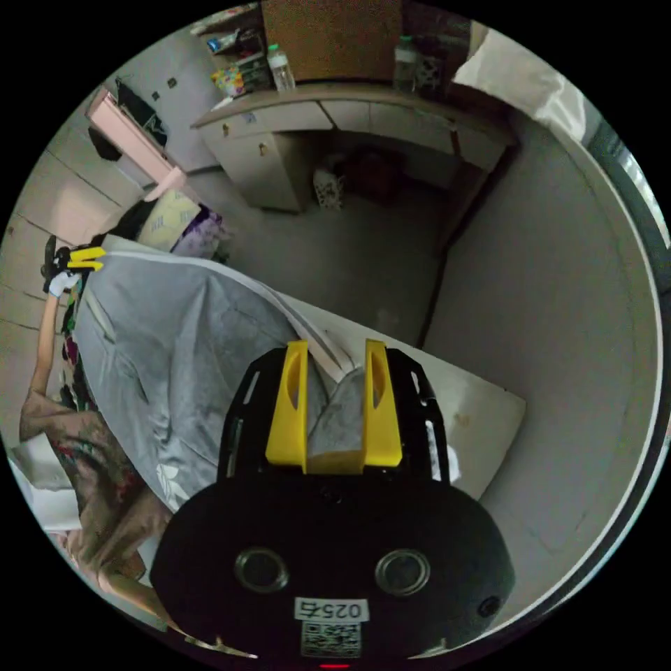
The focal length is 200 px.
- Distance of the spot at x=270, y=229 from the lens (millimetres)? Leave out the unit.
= 1134
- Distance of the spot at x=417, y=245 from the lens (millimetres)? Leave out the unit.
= 1013
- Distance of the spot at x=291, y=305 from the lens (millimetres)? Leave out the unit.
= 231
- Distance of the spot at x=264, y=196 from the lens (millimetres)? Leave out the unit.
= 969
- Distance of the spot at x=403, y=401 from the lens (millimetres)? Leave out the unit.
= 78
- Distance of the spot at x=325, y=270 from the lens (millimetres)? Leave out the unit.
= 1064
